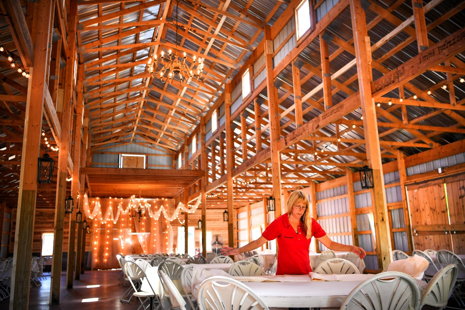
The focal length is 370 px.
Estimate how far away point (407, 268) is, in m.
3.06
